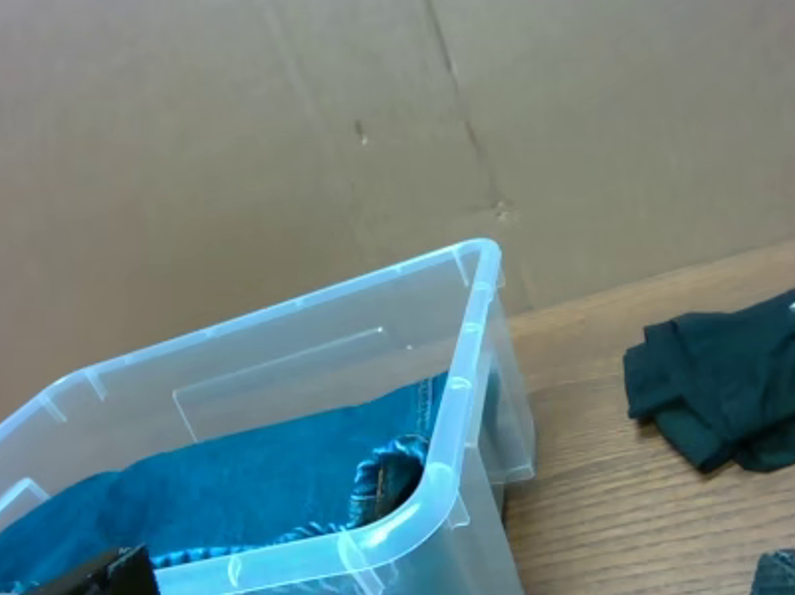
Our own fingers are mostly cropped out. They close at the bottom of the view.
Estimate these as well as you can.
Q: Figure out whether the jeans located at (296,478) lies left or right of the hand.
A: From what I can see, left.
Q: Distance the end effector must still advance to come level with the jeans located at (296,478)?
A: Roughly 0.254 meters.
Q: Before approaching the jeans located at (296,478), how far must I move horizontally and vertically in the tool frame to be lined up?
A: Move 0.098 meters left and 0.168 meters down.
